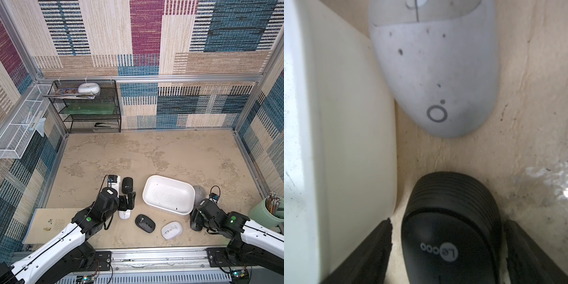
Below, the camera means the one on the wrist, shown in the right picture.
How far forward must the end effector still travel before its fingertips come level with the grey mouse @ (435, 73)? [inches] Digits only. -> 0.6
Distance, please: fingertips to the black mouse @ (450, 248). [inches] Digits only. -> 0.4
